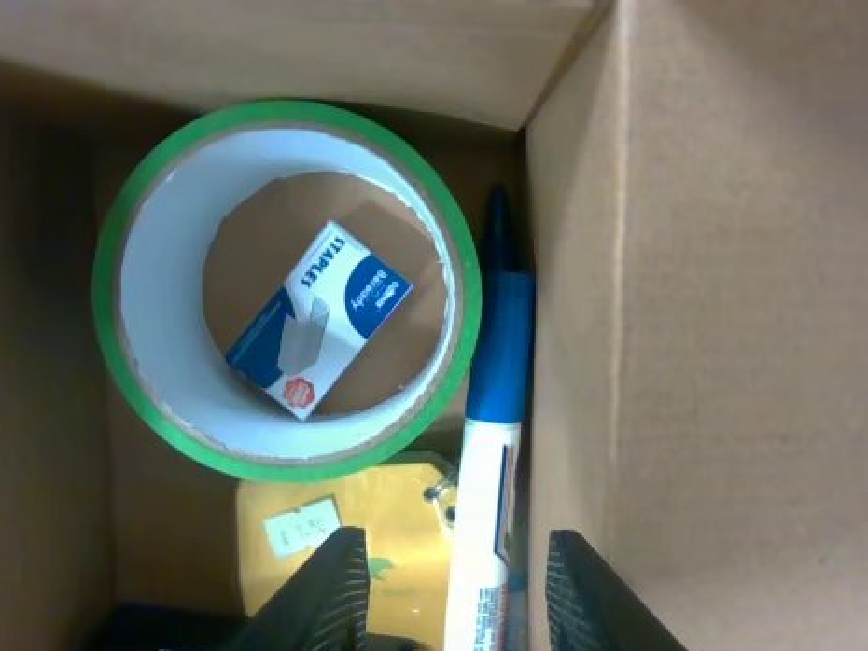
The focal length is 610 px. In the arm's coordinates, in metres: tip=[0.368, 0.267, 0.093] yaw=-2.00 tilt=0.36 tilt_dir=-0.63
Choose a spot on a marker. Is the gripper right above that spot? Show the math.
Marker: at (495, 403)
Where the gripper would land: (437, 419)
Gap right in the image ~ 0.013 m
Gap up in the image ~ 0.013 m
Image right, in the arm's axes = (cos(yaw), sin(yaw)) = (cos(-2.00), sin(-2.00)) = (-0.416, -0.909)
Image up, in the arm's axes = (-sin(yaw), cos(yaw)) = (0.909, -0.416)
Move = gap right * image right + gap up * image up = 0.013 * (-0.416, -0.909) + 0.013 * (0.909, -0.416) = (0.006, -0.017) m
Target = tip + move = (0.368, 0.267) + (0.006, -0.017) = (0.374, 0.250) m
Length of the move = sqrt(0.006**2 + (-0.017)**2) = 0.018 m
Lined up (within 0.02 m)? 0.018 < 0.02, so yes
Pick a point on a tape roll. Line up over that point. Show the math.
Tape roll: at (260, 142)
Where the gripper would land: (437, 419)
Gap right in the image ~ -0.044 m
Gap up in the image ~ 0.077 m
Image right, in the arm's axes = (cos(yaw), sin(yaw)) = (cos(-2.00), sin(-2.00)) = (-0.416, -0.909)
Image up, in the arm's axes = (-sin(yaw), cos(yaw)) = (0.909, -0.416)
Move = gap right * image right + gap up * image up = -0.044 * (-0.416, -0.909) + 0.077 * (0.909, -0.416) = (0.088, 0.008) m
Target = tip + move = (0.368, 0.267) + (0.088, 0.008) = (0.456, 0.275) m
Length of the move = sqrt(0.088**2 + 0.008**2) = 0.088 m
Lined up to begin with (within 0.02 m)? 0.088 >= 0.02, so no
